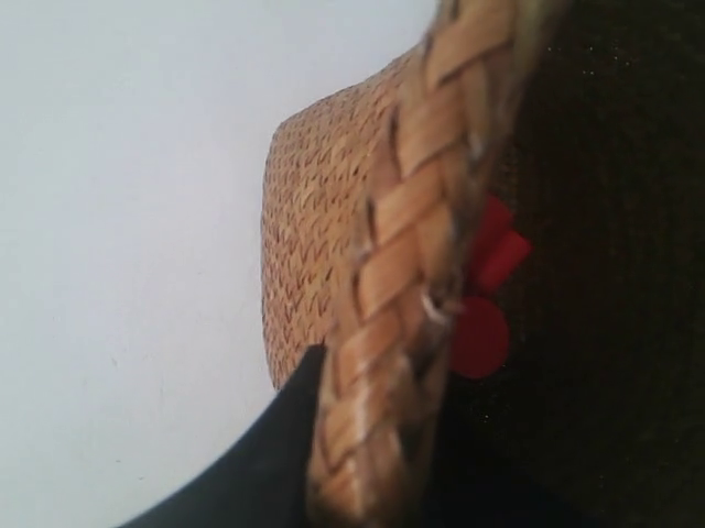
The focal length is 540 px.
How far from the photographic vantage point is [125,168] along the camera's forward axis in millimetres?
364

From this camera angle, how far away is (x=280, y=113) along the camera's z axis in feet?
1.347

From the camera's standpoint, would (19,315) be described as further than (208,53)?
No

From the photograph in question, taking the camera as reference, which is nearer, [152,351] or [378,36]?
[152,351]

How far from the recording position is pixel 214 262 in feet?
1.199

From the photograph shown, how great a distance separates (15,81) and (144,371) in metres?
0.207

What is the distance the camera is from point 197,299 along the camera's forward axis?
355mm

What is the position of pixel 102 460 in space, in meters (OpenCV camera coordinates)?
(-0.142, 0.127, 0.313)

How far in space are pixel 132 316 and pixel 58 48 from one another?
0.624 feet

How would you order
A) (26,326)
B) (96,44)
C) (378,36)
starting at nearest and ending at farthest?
1. (26,326)
2. (96,44)
3. (378,36)

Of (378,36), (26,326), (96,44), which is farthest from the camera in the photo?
(378,36)

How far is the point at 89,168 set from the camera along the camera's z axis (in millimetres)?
357

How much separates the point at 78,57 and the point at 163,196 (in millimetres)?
112

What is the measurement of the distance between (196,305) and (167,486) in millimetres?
108

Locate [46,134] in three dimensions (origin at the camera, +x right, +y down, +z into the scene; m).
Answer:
(-0.196, -0.068, 0.354)

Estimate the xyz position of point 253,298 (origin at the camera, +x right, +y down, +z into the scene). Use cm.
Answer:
(-6.5, 4.0, 36.7)

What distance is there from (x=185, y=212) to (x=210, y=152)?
4.9 centimetres

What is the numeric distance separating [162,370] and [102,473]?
6.3 cm

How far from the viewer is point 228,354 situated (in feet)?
1.152

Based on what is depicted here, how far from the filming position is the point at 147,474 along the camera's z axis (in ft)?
1.044

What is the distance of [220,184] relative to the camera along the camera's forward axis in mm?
382

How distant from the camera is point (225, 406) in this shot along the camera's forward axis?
0.342 meters
